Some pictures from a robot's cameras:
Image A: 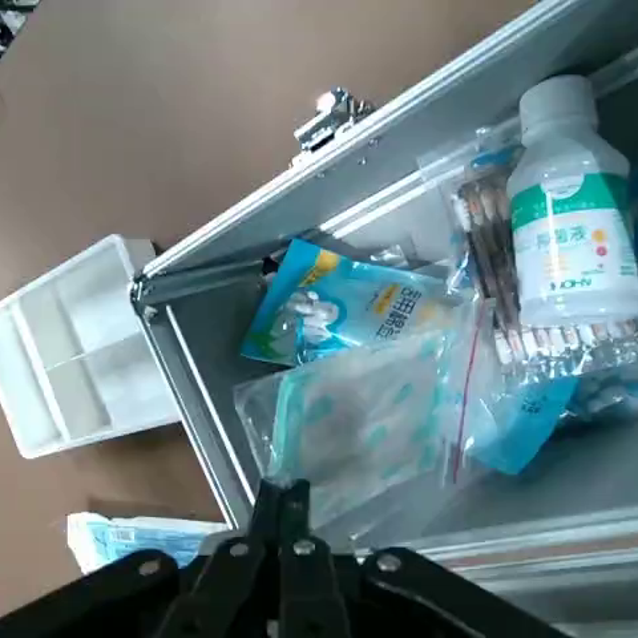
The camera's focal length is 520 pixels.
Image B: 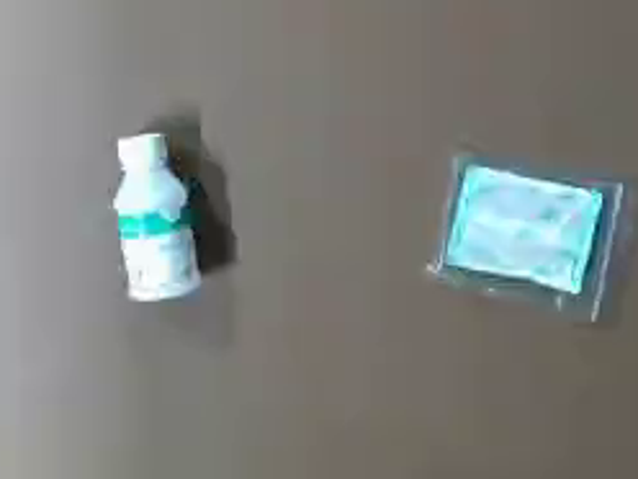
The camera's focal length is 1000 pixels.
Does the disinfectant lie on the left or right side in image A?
Right
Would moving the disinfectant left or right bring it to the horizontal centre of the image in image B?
Right
